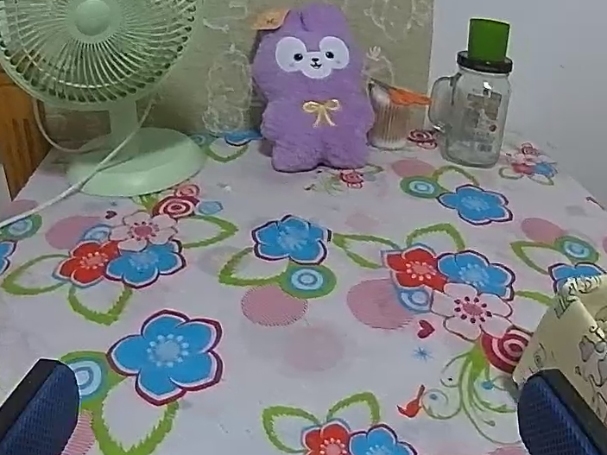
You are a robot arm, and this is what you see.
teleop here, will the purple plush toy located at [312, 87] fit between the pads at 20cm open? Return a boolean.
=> true
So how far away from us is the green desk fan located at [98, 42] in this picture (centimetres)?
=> about 45.2cm
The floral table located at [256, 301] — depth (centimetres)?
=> about 42.4cm
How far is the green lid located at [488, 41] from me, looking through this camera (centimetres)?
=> about 59.7cm
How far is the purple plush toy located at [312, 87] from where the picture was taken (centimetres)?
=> about 61.7cm
